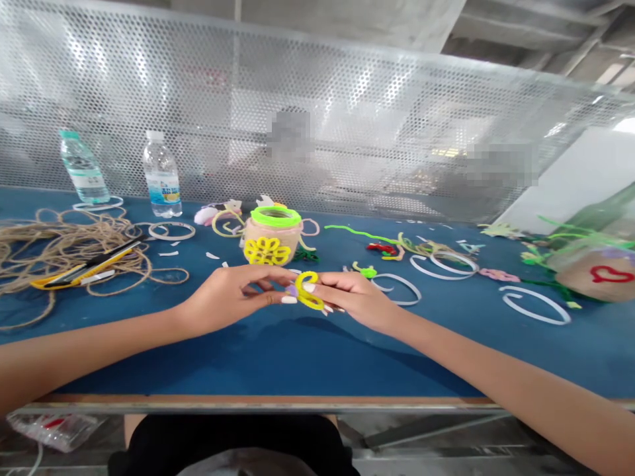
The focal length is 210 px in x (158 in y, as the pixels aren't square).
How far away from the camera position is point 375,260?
480mm

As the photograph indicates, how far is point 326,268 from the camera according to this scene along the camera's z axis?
40.2cm

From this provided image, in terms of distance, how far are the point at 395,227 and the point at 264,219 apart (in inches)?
21.54

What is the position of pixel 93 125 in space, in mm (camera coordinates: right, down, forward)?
(-619, -420, 471)

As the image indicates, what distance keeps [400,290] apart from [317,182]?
24.20 inches

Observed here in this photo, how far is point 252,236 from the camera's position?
0.308 m

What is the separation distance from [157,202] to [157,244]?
16.3 cm

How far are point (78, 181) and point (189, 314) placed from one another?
59.6cm

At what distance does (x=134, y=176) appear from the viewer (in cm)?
51.7

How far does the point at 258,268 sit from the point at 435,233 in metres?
0.697

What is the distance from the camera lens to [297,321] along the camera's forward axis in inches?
10.39

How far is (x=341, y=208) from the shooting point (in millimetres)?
780

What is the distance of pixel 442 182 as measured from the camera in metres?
1.162

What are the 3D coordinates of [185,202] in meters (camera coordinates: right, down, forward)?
(-0.409, -0.148, 0.588)

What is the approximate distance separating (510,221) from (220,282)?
1.039 meters

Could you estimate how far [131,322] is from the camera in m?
0.144

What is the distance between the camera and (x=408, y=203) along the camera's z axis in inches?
37.85

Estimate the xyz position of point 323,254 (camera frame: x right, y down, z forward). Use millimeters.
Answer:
(9, 47, 452)
